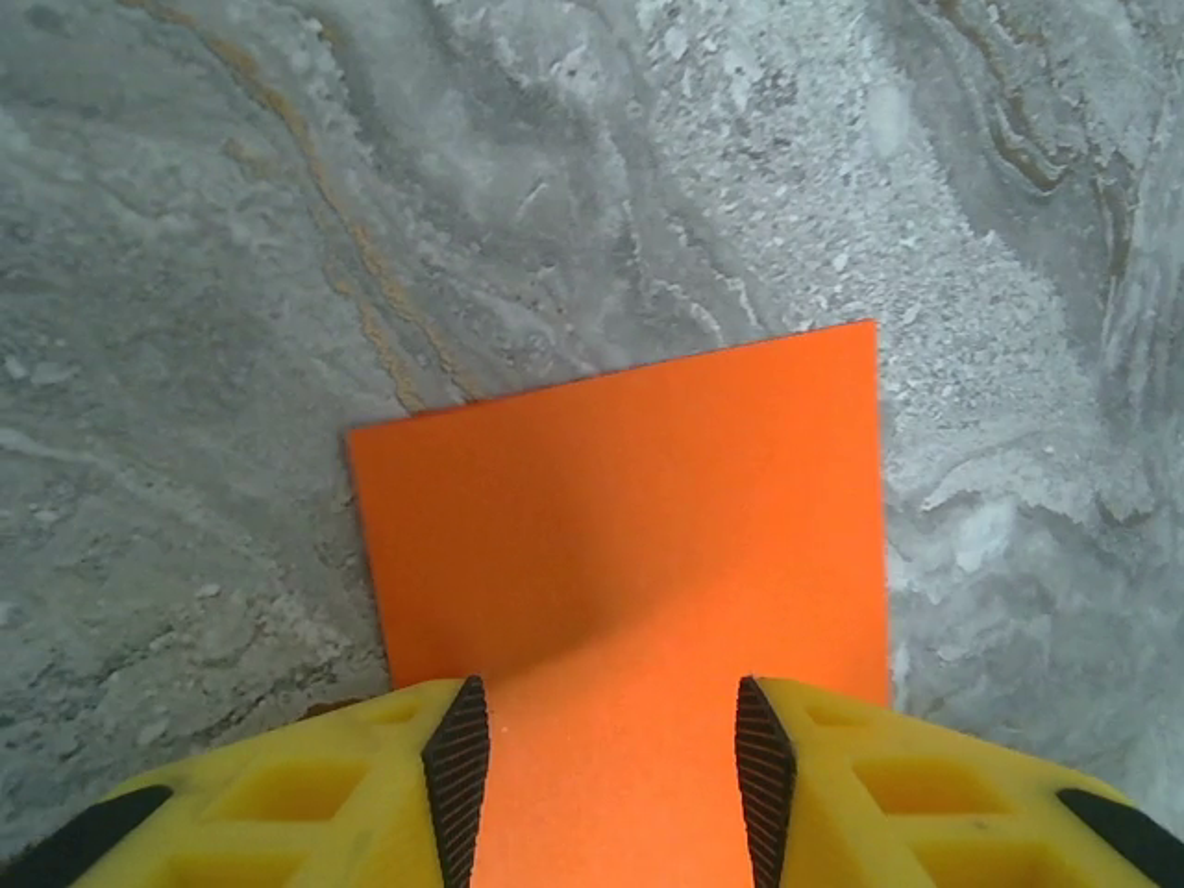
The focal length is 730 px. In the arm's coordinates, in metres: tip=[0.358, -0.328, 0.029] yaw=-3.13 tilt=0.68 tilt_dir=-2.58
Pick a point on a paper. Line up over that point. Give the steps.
Paper: at (628, 537)
Going straight down, the gripper lands at: (562, 684)
Error right in the picture ≈ 0.011 m
Error up in the picture ≈ 0.020 m
Picture right, in the arm's axes = (cos(yaw), sin(yaw)) = (cos(-3.13), sin(-3.13)) = (-1.000, -0.012)
Picture up, in the arm's axes = (-sin(yaw), cos(yaw)) = (0.012, -1.000)
Move = error right * picture right + error up * picture up = 0.011 * (-1.000, -0.012) + 0.020 * (0.012, -1.000) = (-0.011, -0.020) m
Target = tip + move = (0.358, -0.328) + (-0.011, -0.020) = (0.347, -0.348) m
Length of the move = sqrt((-0.011)^2 + (-0.020)^2) = 0.023 m
Lined up already (within 0.02 m)? 0.023 >= 0.02, so no
